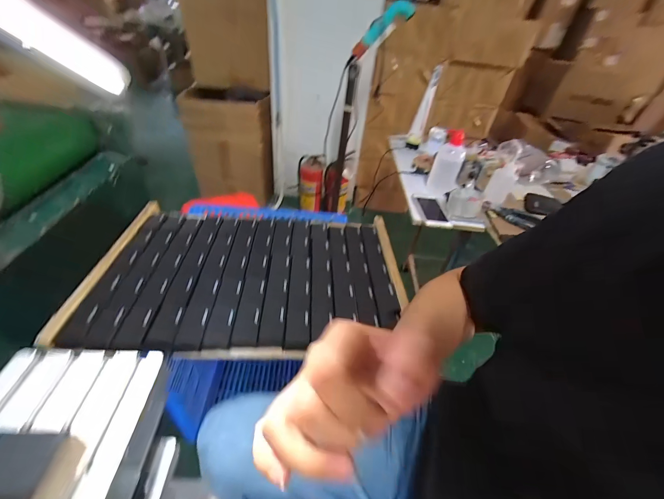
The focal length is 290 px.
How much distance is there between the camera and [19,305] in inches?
29.81

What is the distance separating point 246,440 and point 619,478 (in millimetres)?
380

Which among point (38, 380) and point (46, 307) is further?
point (46, 307)

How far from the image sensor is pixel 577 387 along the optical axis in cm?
27.6

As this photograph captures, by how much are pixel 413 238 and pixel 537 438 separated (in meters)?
1.32

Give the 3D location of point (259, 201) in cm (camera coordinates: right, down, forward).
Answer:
(-51.0, -33.9, 206.4)

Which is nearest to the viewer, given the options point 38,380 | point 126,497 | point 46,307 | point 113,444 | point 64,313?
point 126,497

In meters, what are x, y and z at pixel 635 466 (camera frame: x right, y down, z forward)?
(0.242, 0.173, 0.233)

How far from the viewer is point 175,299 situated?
0.52 m

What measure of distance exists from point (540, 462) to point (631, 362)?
0.400ft

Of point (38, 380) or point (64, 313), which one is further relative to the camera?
point (64, 313)

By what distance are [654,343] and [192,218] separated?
79.9cm

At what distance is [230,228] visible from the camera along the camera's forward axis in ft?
2.23

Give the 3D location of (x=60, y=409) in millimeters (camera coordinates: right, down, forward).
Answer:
(-234, 137, 252)

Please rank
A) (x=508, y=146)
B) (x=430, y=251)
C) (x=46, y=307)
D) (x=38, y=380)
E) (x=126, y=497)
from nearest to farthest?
(x=126, y=497) < (x=38, y=380) < (x=46, y=307) < (x=508, y=146) < (x=430, y=251)

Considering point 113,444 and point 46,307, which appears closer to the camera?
point 113,444

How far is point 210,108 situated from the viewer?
4.862ft

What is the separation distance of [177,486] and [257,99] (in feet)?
5.09

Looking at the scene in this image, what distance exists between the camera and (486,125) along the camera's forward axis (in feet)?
5.74

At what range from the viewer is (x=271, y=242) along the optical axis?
653 mm

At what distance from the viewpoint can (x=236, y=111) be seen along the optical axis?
1.50 meters

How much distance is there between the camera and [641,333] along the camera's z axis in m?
0.27

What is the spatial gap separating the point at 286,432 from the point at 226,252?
0.51m
